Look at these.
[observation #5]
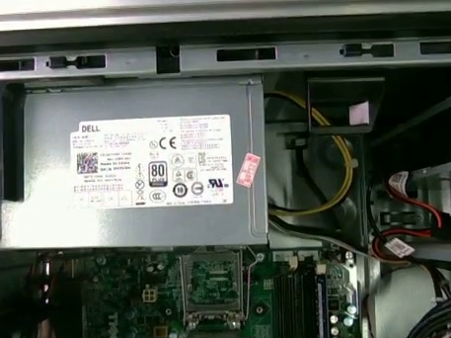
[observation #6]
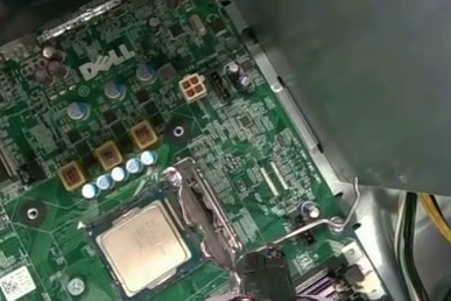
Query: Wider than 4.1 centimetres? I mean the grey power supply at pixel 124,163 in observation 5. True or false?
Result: True
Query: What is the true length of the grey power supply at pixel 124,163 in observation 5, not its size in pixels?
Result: Around 11.5 centimetres
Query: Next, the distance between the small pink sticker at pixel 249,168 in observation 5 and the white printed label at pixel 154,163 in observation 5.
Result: Around 4.5 centimetres
